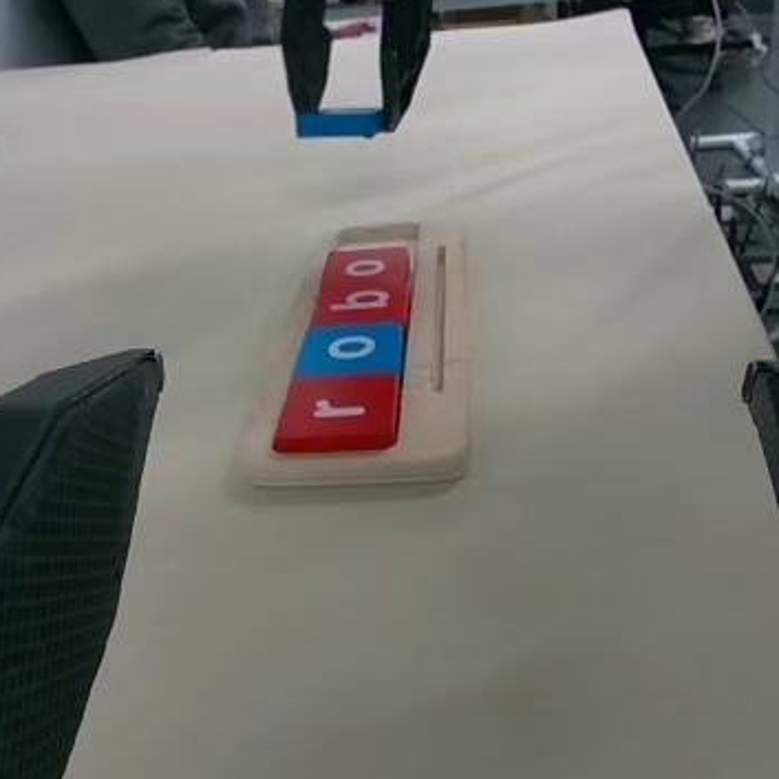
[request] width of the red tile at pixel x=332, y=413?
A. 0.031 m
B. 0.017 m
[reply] A
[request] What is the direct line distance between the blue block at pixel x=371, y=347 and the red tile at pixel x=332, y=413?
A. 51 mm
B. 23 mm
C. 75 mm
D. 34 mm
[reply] D
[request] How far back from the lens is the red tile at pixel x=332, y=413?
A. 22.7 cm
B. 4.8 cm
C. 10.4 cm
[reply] A
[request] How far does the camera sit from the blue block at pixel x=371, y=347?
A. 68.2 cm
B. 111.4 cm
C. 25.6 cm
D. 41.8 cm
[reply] C
